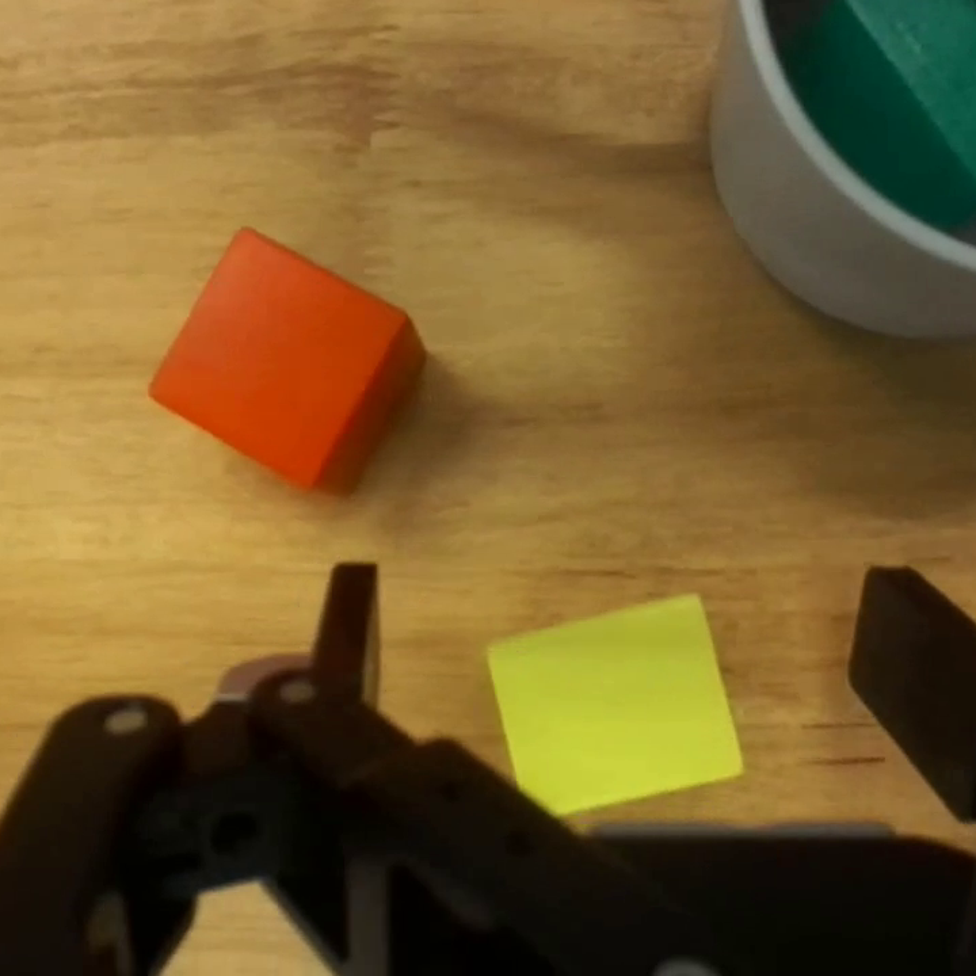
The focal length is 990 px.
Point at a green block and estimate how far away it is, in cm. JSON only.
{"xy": [945, 109], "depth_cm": 14.0}
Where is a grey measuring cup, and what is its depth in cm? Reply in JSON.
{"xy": [862, 259], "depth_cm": 13.9}
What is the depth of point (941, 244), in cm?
12.3
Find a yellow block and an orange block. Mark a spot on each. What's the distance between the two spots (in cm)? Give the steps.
Yellow block: at (616, 705), depth ≈ 15.1 cm
Orange block: at (290, 359), depth ≈ 15.9 cm
Offset across the image ≈ 7.4 cm
Depth offset = 15.9 - 15.1 = 0.8 cm
Straight-line distance = √(offset across the image² + depth offset²) = √(7.4² + 0.8²) = 7.4 cm
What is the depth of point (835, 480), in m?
0.178
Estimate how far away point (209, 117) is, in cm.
19.3
